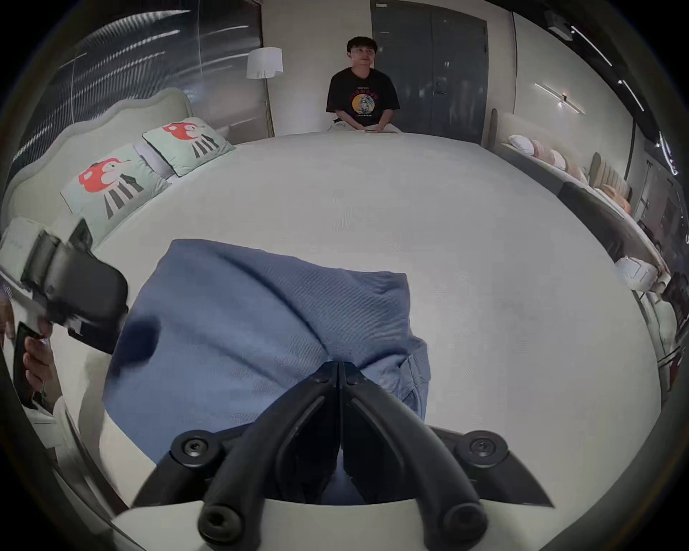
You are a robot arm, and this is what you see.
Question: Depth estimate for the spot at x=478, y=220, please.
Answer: The spot at x=478, y=220 appears at a camera distance of 0.245 m.

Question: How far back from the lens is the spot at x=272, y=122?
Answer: Seen from the camera, the spot at x=272, y=122 lies at a depth of 2.050 m.

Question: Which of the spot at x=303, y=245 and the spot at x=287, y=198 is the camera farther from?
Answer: From the camera's viewpoint, the farther of the spot at x=303, y=245 and the spot at x=287, y=198 is the spot at x=287, y=198.

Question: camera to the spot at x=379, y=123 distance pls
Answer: The distance between the lens and the spot at x=379, y=123 is 1.153 m.

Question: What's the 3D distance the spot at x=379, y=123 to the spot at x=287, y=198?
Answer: In the real scene, the spot at x=379, y=123 and the spot at x=287, y=198 are separated by 1.314 m, point to point.

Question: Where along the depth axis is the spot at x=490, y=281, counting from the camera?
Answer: From the viewpoint of this photo, the spot at x=490, y=281 is 0.165 m away.

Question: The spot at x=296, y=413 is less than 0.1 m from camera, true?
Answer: yes

